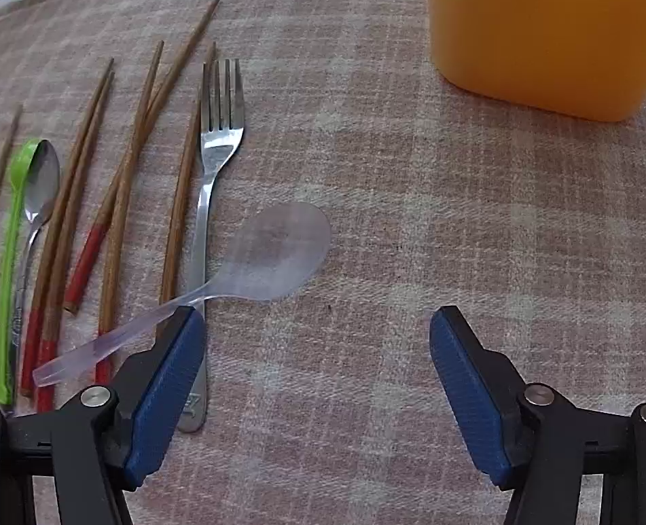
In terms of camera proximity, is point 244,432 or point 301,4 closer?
point 244,432

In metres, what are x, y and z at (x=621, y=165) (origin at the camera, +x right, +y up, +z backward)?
(0.144, 0.041, -0.160)

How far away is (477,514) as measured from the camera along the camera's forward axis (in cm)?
13.0

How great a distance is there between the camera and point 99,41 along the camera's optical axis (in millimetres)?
250

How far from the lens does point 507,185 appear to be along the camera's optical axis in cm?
16.8

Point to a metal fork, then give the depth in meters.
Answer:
[219, 149], 0.195 meters

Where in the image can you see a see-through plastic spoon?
(258, 269)

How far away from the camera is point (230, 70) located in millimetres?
213

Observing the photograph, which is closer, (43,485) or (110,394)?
(110,394)

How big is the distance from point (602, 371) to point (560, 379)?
2.0cm

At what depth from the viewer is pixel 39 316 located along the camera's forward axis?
0.596 feet

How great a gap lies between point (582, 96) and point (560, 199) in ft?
0.163

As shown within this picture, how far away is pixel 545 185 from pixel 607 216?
0.034m

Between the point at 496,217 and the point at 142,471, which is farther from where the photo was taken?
the point at 496,217

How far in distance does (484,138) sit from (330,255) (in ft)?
0.292

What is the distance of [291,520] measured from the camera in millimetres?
140

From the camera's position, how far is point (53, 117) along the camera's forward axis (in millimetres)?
232

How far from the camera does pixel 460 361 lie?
3.61 inches

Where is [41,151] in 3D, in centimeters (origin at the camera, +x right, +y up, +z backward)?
(-17.2, 6.2, -20.6)
